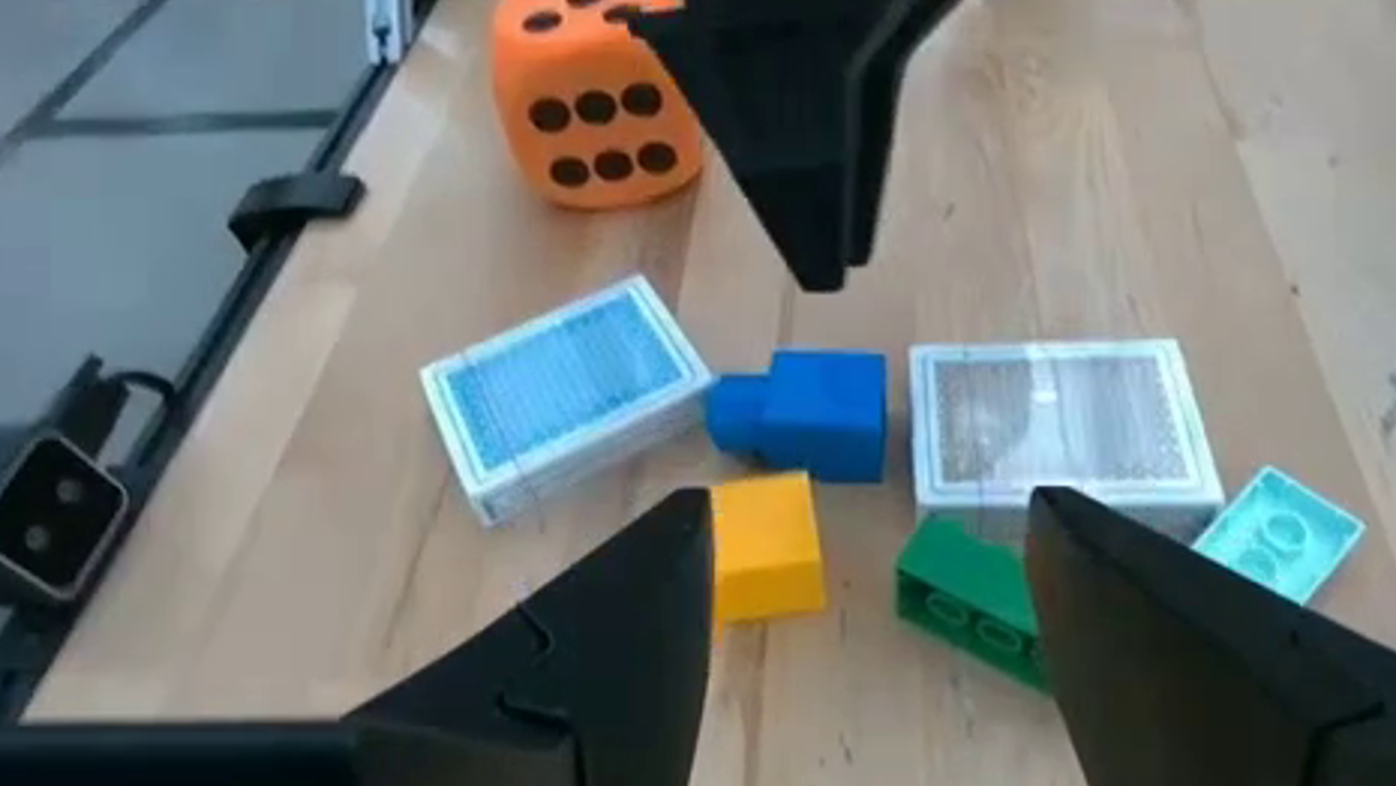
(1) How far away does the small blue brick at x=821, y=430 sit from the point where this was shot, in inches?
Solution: 12in from the camera.
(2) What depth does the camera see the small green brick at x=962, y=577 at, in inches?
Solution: It's about 10in away.
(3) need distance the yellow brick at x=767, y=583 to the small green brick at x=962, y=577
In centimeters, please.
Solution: Just about 6cm.
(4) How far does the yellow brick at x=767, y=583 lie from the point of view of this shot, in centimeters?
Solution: Close to 28cm.
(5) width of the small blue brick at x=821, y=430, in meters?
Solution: Close to 0.04m.
